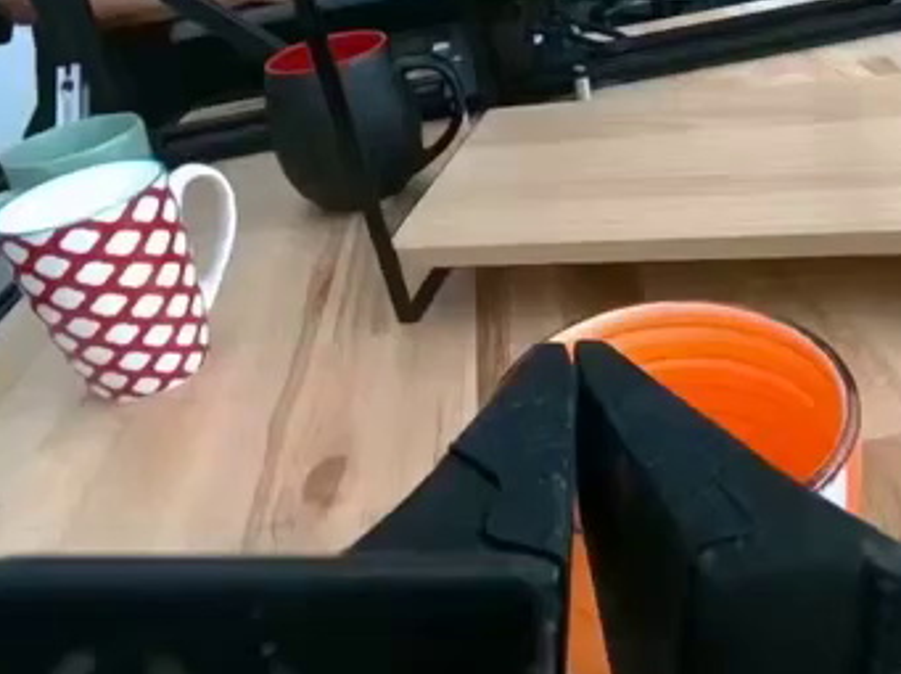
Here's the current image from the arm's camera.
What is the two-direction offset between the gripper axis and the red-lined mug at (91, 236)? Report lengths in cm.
left by 19 centimeters, then down by 8 centimeters

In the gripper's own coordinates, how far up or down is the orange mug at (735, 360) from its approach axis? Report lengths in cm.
down by 6 centimeters

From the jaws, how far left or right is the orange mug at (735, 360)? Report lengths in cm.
right by 6 centimeters

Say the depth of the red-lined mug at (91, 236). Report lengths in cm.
39 centimeters

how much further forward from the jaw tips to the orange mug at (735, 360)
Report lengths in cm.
11 centimeters

